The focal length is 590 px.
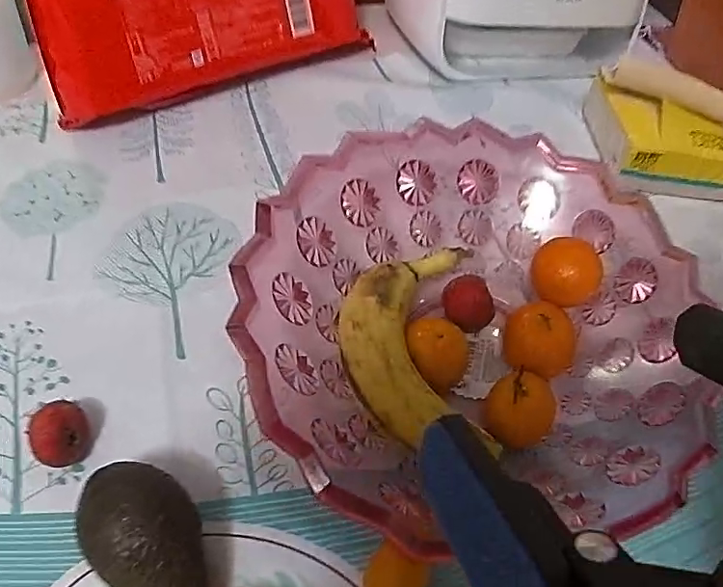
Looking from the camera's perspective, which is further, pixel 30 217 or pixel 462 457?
pixel 30 217

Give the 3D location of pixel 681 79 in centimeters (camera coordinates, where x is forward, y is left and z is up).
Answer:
(43.3, -28.6, 17.0)

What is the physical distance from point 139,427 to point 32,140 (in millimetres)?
294

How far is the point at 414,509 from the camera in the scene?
0.813ft

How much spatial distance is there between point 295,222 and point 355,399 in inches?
4.06

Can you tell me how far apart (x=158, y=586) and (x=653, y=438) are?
0.823 feet

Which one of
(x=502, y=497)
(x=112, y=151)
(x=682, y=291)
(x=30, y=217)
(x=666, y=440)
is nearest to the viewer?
(x=502, y=497)

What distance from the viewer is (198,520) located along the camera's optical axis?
0.246 meters

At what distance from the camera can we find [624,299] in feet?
1.147

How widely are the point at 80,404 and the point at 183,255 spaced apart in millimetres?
123

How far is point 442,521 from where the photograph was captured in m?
0.109

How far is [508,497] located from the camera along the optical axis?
93 millimetres

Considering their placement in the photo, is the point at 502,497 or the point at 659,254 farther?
the point at 659,254

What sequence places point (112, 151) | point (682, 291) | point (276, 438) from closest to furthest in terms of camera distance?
point (276, 438) < point (682, 291) < point (112, 151)

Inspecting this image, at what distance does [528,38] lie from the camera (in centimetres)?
51.4

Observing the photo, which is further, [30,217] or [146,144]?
[146,144]

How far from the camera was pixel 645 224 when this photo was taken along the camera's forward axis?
1.145 feet

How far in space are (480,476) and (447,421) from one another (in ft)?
0.060

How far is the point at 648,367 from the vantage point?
1.047 ft

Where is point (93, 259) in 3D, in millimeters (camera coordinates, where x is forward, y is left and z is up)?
(367, 178, 22)

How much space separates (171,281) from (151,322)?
0.110 feet

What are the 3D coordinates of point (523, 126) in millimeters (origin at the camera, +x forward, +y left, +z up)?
(502, -150, 142)

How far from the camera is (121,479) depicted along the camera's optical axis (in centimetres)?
23.4
